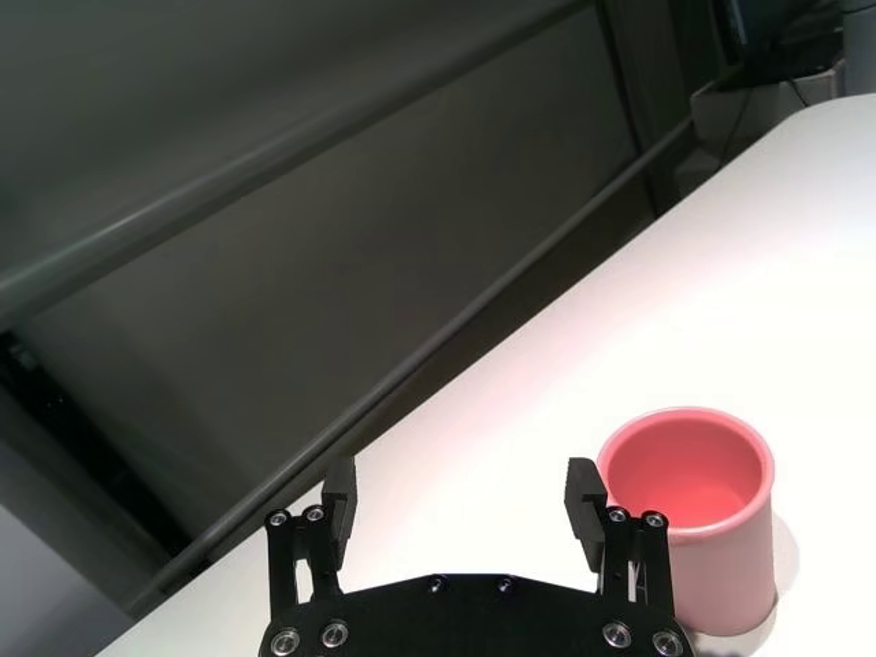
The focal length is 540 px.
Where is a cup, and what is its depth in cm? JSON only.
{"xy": [694, 466], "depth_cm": 24.0}
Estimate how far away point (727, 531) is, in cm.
18.6
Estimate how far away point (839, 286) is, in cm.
37.8
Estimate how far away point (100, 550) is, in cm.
50.8
